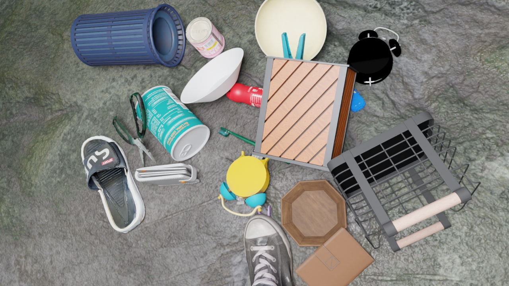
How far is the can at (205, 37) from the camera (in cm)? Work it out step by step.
Edge pixels: (190, 22), (220, 53)
Actual size across the view: about 10.1 cm
Size in pixels = sqrt((220 - 190)^2 + (53 - 22)^2) = 43 px
Focal length: about 360 px
Distance = focal length * actual size / size in pixels = 360 * 10.1 / 43 = 84.6 cm
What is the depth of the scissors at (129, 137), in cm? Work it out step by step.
Edge pixels: (129, 98), (144, 162)
Actual size across the view: about 14.9 cm
Size in pixels = sqrt((144 - 129)^2 + (162 - 98)^2) = 66 px
Distance = focal length * actual size / size in pixels = 360 * 14.9 / 66 = 81.3 cm
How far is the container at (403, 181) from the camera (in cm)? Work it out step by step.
Edge pixels: (356, 222), (467, 164)
Actual size across the view: about 19.7 cm
Size in pixels = sqrt((467 - 356)^2 + (222 - 164)^2) = 125 px
Distance = focal length * actual size / size in pixels = 360 * 19.7 / 125 = 56.7 cm
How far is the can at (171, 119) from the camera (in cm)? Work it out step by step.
Edge pixels: (142, 94), (199, 151)
Actual size across the view: about 17.9 cm
Size in pixels = sqrt((199 - 142)^2 + (151 - 94)^2) = 81 px
Distance = focal length * actual size / size in pixels = 360 * 17.9 / 81 = 79.6 cm
